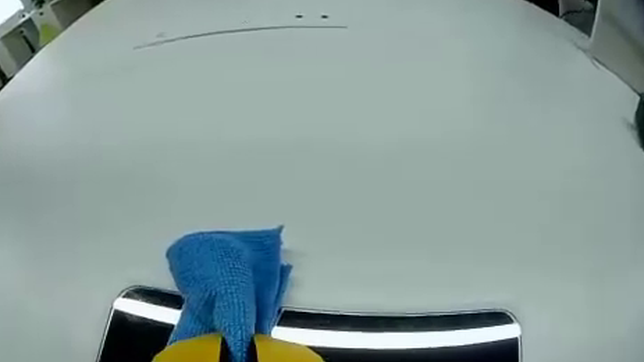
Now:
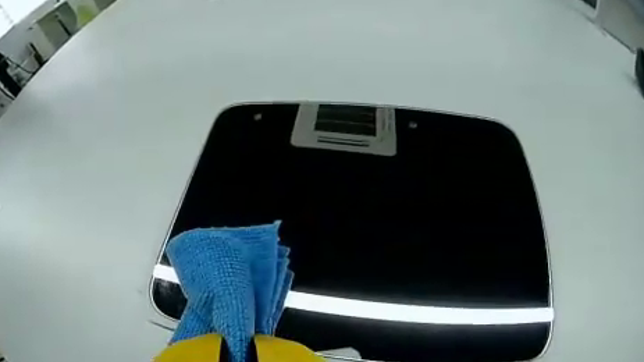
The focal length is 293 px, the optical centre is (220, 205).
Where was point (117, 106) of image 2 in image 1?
[19, 227]
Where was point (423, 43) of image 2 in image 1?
[424, 143]
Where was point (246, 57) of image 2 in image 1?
[168, 171]
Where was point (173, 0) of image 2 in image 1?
[110, 43]
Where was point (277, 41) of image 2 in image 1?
[214, 139]
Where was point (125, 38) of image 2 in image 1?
[49, 99]
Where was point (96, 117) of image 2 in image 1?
[0, 237]
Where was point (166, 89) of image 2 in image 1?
[67, 216]
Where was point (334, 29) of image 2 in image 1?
[297, 117]
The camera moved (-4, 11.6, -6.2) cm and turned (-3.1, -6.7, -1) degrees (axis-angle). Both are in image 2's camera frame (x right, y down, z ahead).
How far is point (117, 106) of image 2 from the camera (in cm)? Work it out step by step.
In image 1: (19, 227)
Lens distortion: too large to triangulate
Depth ≈ 30.3 cm
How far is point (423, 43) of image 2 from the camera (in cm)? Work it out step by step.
In image 1: (424, 143)
Lens distortion: too large to triangulate
Depth ≈ 21.5 cm
